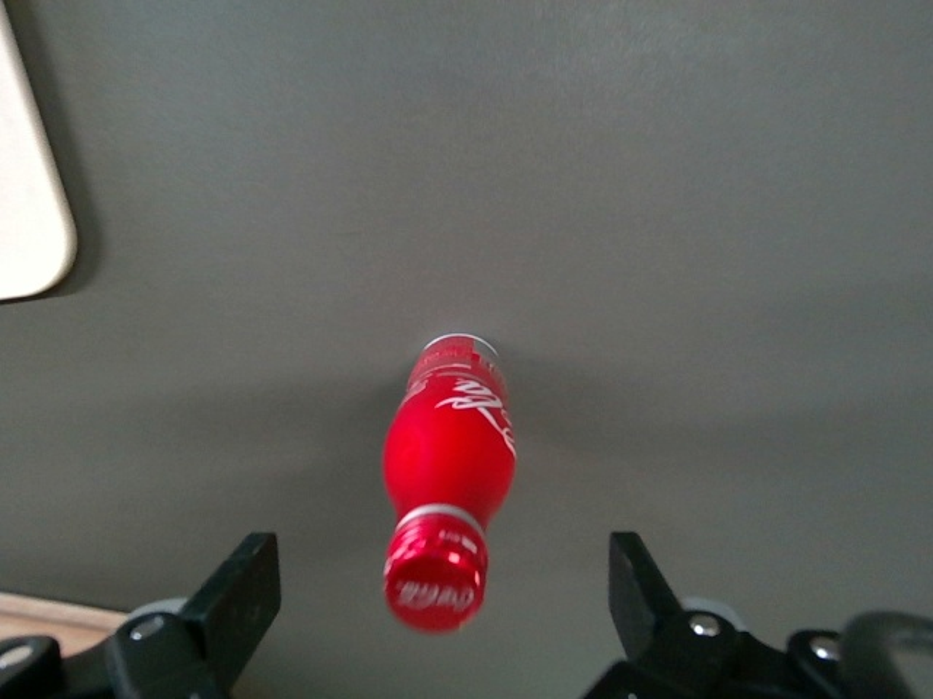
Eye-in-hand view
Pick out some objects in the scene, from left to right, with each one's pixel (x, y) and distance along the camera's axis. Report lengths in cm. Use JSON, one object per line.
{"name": "white board", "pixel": [37, 230], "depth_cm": 28.9}
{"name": "red bottle", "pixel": [449, 450], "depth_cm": 17.4}

